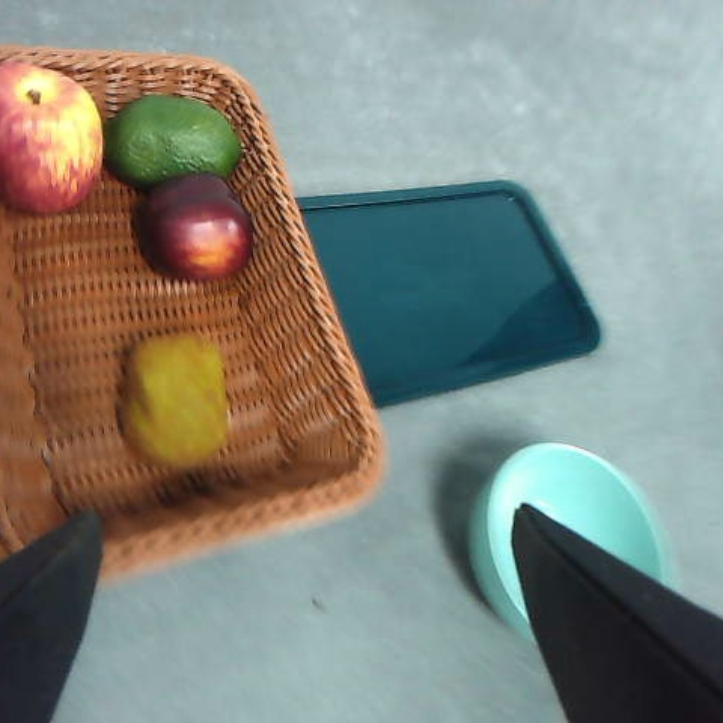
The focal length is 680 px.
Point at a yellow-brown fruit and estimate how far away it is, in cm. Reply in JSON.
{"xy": [175, 398], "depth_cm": 33.5}
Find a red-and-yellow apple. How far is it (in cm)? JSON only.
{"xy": [35, 134], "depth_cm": 35.2}
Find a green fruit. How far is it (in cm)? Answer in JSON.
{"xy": [173, 139], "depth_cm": 40.0}
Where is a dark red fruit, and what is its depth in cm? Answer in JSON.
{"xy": [196, 226], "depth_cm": 37.7}
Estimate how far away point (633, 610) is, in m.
0.085
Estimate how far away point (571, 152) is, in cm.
64.3
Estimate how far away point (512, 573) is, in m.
0.381
